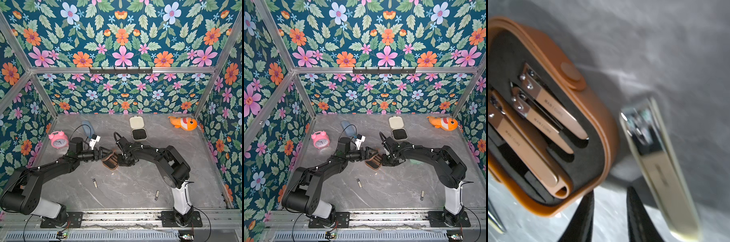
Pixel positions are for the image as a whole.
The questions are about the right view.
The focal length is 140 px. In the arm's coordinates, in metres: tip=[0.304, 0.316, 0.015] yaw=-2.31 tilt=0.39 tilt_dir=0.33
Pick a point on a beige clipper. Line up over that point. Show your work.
Beige clipper: pixel (658, 167)
Where the gripper would land: (606, 190)
Gap right in the image ≈ 0.032 m
Gap up in the image ≈ 0.032 m
Image right, in the arm's axes = (cos(yaw), sin(yaw)) = (cos(-2.31), sin(-2.31)) = (-0.674, -0.739)
Image up, in the arm's axes = (-sin(yaw), cos(yaw)) = (0.739, -0.674)
Move = gap right × image right + gap up × image up = 0.032 × (-0.674, -0.739) + 0.032 × (0.739, -0.674) = (0.002, -0.045) m
Goal = tip + move = (0.304, 0.316) + (0.002, -0.045) = (0.306, 0.271) m
Length of the move = √(0.002² + (-0.045)²) = 0.045 m
Lined up before moving (within 0.02 m)? 0.045 ≥ 0.02, so no
